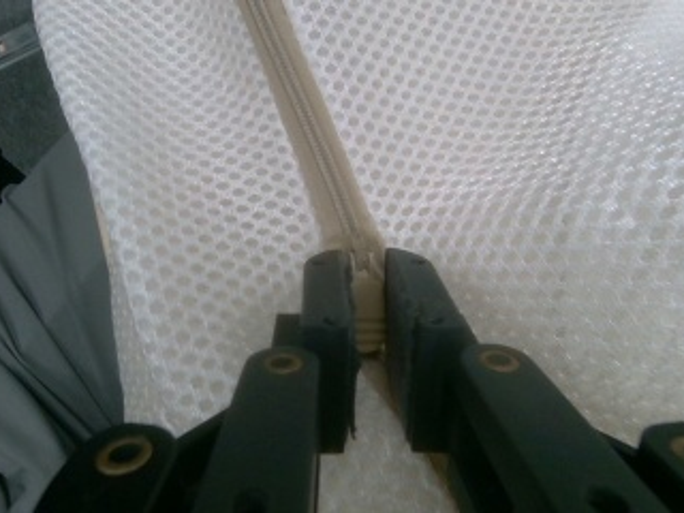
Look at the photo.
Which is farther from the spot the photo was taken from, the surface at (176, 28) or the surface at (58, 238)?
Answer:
surface at (58, 238)
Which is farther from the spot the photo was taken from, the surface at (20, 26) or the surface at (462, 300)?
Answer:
surface at (20, 26)
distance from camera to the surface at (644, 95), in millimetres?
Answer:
102
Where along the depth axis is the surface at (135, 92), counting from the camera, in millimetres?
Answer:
115
